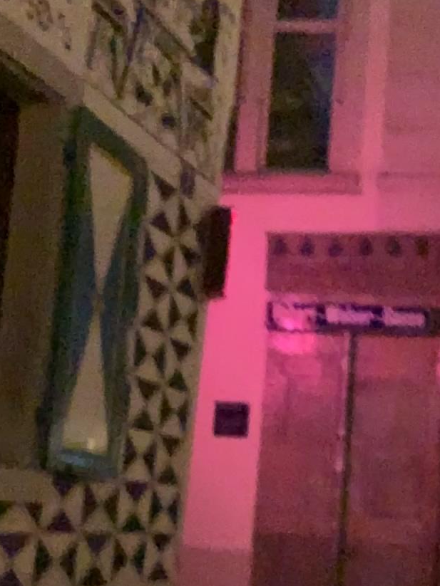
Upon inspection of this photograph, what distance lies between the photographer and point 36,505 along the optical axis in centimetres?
488

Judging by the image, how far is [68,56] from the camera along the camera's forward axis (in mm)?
4953

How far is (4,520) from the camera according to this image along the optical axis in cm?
462

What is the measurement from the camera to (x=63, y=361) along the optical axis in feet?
16.1

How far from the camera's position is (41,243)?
4948 mm

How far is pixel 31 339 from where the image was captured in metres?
4.88
